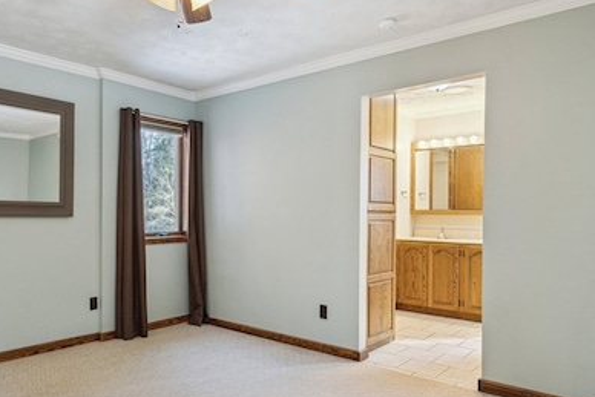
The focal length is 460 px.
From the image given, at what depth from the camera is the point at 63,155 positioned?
3826 millimetres

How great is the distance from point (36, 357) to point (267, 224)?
7.40 feet

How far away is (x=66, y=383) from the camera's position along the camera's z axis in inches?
118

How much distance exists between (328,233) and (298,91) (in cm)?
130

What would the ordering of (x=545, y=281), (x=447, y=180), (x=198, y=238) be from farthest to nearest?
(x=447, y=180) → (x=198, y=238) → (x=545, y=281)

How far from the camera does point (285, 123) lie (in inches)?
166

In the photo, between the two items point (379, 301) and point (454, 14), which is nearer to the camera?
point (454, 14)

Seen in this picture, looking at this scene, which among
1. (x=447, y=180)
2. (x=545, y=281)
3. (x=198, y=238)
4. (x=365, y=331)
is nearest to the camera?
(x=545, y=281)

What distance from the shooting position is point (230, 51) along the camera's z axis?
12.0 feet

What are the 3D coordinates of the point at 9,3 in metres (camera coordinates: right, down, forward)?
(-1.78, -1.20, 2.75)

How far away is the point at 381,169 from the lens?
4066mm

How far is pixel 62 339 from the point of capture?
3789 millimetres

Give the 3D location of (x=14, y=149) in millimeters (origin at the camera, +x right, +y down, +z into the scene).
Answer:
(-2282, -394, 3554)

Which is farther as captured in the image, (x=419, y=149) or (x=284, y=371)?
(x=419, y=149)

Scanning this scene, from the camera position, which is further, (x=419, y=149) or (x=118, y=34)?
(x=419, y=149)

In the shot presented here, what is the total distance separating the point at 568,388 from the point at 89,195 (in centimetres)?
387

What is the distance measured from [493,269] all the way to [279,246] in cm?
184

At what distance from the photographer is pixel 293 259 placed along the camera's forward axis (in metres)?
4.16

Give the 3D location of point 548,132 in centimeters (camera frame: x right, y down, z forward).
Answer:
(153, -40, 296)

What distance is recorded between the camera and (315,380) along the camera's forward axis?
3.22 metres

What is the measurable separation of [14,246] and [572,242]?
13.0 ft

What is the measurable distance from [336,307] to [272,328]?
2.52 ft

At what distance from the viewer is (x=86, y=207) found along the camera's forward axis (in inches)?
157
